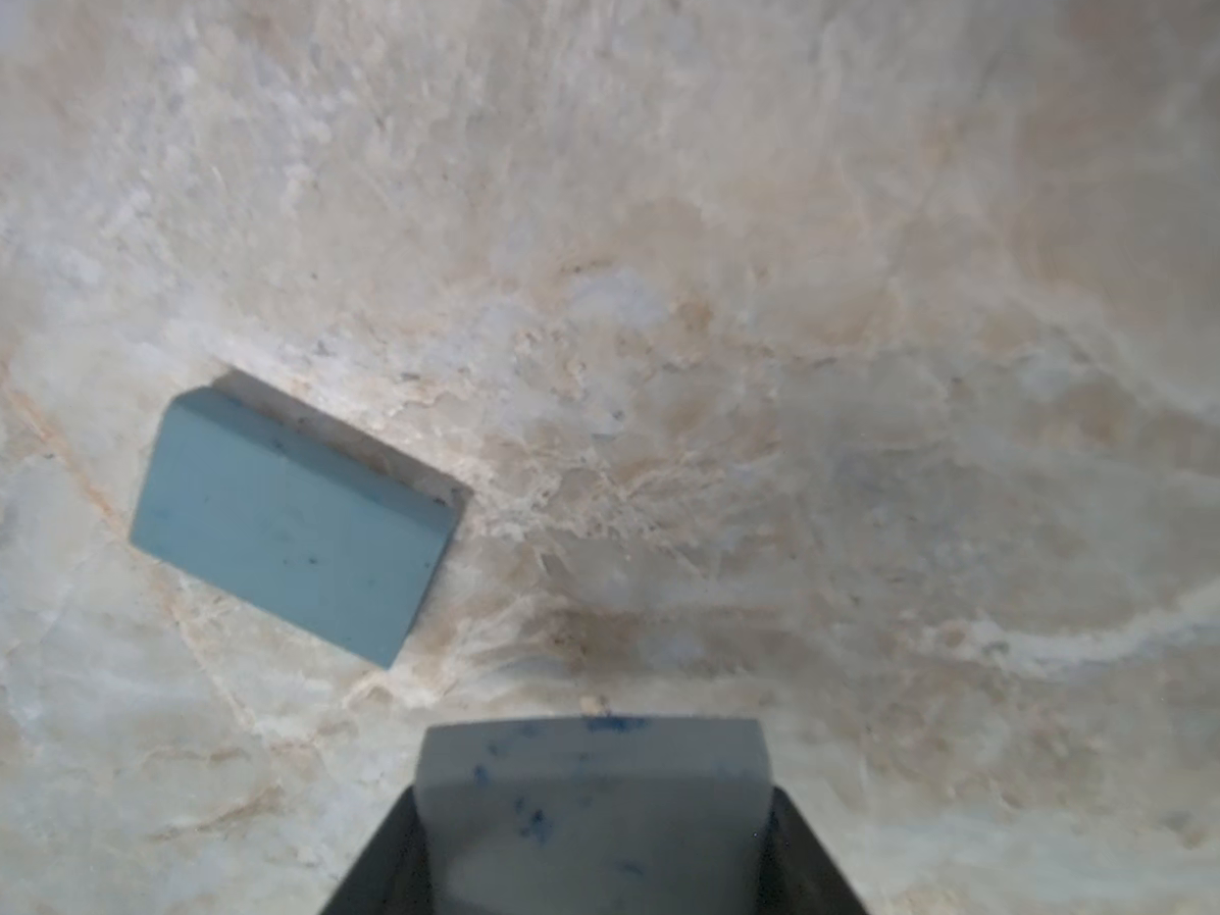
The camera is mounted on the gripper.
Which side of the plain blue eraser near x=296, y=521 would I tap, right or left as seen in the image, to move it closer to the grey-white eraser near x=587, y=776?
Left.

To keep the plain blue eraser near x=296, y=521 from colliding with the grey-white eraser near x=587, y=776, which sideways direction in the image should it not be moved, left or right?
Right.

